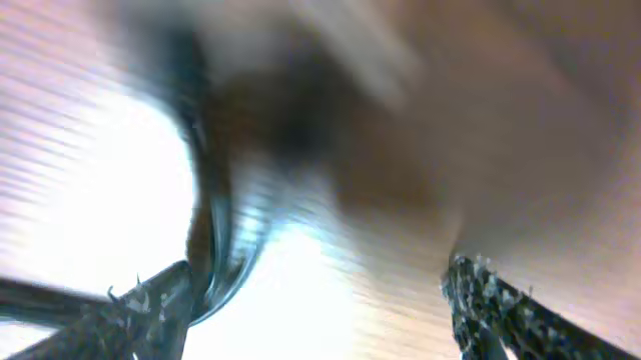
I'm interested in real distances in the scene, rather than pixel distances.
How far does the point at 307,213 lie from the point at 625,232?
0.09m

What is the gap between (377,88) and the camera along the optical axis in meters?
0.08

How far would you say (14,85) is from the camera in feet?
0.26

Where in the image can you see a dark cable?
(205, 230)

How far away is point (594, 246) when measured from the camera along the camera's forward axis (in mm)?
97

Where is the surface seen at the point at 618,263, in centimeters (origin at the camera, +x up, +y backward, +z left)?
(-2.6, -9.9, -9.3)

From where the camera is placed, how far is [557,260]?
99 millimetres

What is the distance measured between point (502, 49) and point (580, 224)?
0.06 meters

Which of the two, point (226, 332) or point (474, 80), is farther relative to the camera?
point (226, 332)

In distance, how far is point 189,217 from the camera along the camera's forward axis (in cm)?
9.3

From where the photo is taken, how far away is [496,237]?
3.78 inches

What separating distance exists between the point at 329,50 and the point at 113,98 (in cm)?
5.5

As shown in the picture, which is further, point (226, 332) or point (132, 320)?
point (226, 332)

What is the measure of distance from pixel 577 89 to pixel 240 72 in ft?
0.28

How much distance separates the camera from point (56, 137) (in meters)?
0.08

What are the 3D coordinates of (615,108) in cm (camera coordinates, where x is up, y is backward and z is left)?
(1.8, -8.3, -7.6)

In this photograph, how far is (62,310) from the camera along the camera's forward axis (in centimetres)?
10.4

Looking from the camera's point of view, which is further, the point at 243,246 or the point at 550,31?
the point at 243,246
